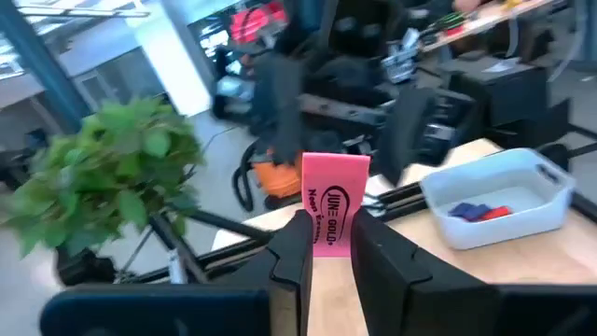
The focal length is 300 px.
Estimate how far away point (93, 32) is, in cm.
416.2
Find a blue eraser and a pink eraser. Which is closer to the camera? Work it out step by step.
Blue eraser: pixel (478, 211), depth ≈ 54.5 cm
Pink eraser: pixel (334, 172), depth ≈ 9.2 cm
Compare the depths: 9.2 < 54.5
Answer: pink eraser
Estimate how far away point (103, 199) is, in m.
0.35
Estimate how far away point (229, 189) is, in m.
3.01
